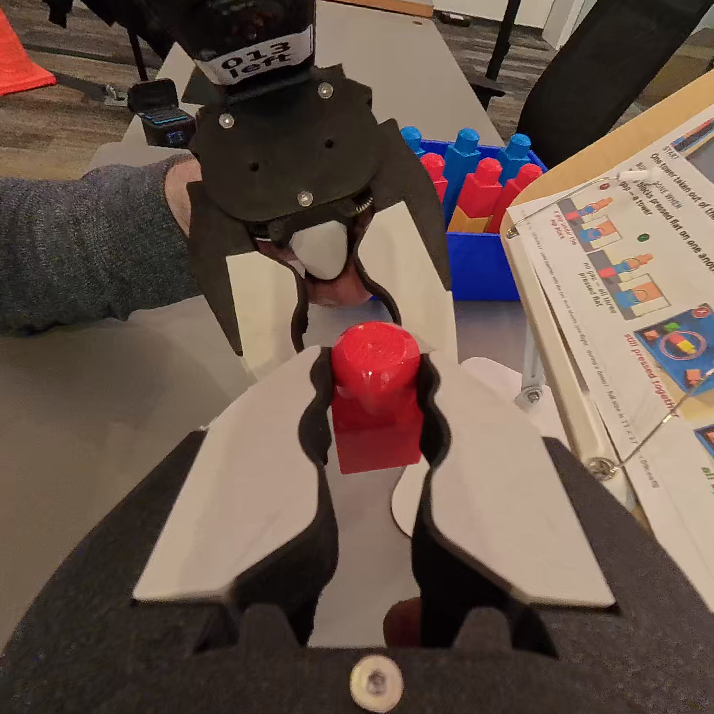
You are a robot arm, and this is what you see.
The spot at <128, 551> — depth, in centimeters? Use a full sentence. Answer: The distance between the lens and the spot at <128, 551> is 6.6cm.
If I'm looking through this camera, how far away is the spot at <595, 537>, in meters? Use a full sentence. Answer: The z-distance from the camera to the spot at <595, 537> is 0.067m.
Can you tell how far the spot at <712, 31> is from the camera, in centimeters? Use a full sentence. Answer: The spot at <712, 31> lies at roughly 399.9cm from the camera.
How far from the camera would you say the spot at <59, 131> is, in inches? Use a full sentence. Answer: The estimated depth of the spot at <59, 131> from the camera is 84.2in.
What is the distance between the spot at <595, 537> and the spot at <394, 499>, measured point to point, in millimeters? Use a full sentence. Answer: The segment joining the spot at <595, 537> and the spot at <394, 499> has a length of 294mm.
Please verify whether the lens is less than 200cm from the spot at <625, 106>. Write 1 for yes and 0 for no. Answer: 1
